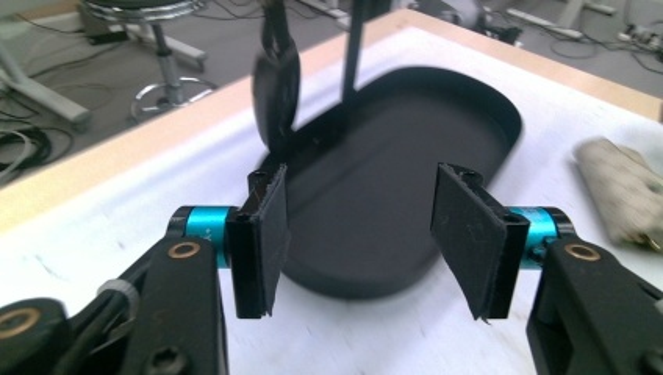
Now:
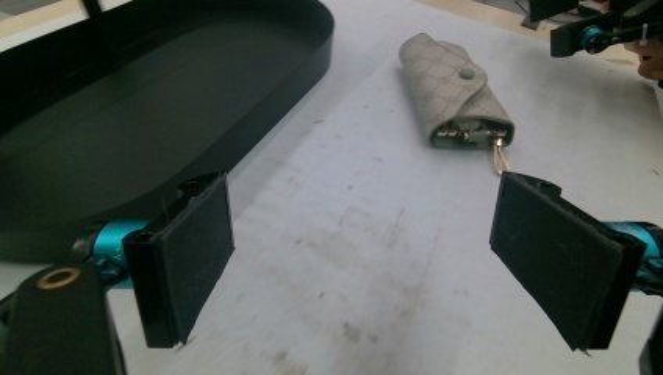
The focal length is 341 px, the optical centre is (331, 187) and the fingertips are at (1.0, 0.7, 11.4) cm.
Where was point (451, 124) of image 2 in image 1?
[642, 233]
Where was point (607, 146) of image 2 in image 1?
out of view
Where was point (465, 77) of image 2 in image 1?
[653, 189]
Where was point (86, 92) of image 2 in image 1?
[327, 160]
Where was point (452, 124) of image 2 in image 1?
[643, 233]
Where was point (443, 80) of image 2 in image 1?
[631, 190]
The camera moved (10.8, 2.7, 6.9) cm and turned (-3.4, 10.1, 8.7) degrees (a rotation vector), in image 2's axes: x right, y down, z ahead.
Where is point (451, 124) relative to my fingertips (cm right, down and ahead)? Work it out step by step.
Match in image 1: (642, 233)
Lens distortion: small
Corrected for the turn = (642, 233) rotated by (3.4, -10.1, -8.7) degrees = (547, 171)
Disparity in x = 547 - 451 = 96 px
Pixels from centre = 547 - 331 = 216 px
Depth = (focal length * move right - pixels from centre * move ahead) / disparity = (341 * 10.8 - 216 * 6.9) / 96 = (3682.8 - 1490.4) / 96 = 2192.4 / 96 = 22.8 cm
Right of the camera = (x - centre x) * depth / focal length = (451 - 331) * 22.8 / 341 = 8.0 cm
Down from the camera = (y - centre y) * depth / focal length = (124 - 187) * 22.8 / 341 = -4.2 cm
From the fingertips = (right, down, depth) - fingertips = (8.0, -4.2, 22.8) - (1.0, 0.7, 11.4) = (7.0, -4.9, 11.4) cm
Is that point where the fingertips would close? no
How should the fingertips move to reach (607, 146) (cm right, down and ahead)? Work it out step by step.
Match in image 1: out of view, so can't triangulate
Estimated depth: about 25.8 cm
Right of the camera: about 21.1 cm
Down from the camera: about -3.2 cm
From the fingertips = (right, down, depth) - fingertips = (21.1, -3.2, 25.8) - (1.0, 0.7, 11.4) = (20.1, -3.9, 14.4) cm
Is that point where the fingertips would close? no
